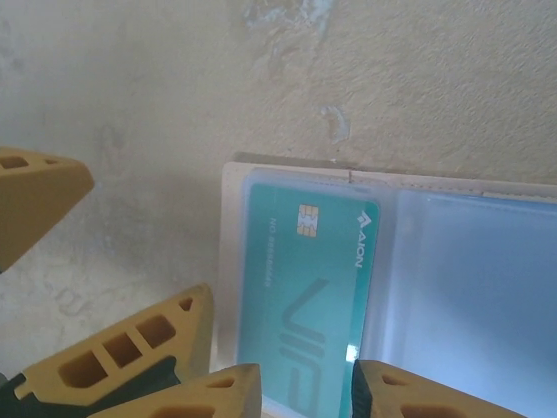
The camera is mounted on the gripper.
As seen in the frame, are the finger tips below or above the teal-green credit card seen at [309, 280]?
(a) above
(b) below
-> (b)
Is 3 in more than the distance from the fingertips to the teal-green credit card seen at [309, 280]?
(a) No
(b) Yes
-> (b)
